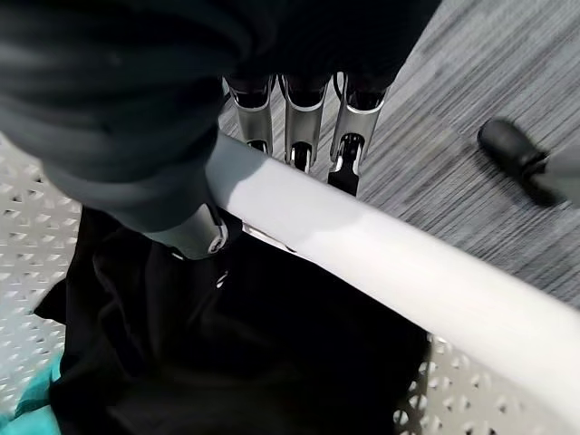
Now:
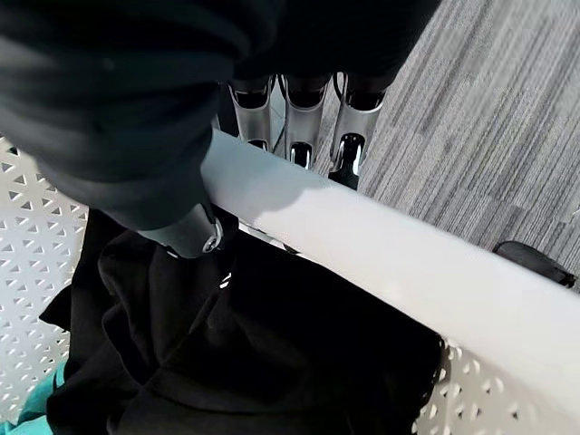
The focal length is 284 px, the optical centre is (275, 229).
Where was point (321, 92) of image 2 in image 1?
on the gripper
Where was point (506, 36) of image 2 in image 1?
out of view
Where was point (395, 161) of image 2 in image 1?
hidden
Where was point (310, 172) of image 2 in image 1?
moved
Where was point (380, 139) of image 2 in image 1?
hidden
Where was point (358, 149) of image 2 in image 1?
on the gripper
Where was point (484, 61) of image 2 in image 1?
out of view
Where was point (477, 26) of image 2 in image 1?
out of view
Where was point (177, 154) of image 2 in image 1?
on the gripper
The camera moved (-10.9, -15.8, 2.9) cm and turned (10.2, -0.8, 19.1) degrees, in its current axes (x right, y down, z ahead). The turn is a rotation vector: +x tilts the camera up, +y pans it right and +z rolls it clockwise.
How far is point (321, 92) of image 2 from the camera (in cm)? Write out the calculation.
In image 1: it moves with the camera, so can't triangulate
Depth by eye ≈ 12.7 cm
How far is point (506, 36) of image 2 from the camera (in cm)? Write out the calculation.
In image 1: out of view, so can't triangulate
Depth by eye ≈ 58.5 cm
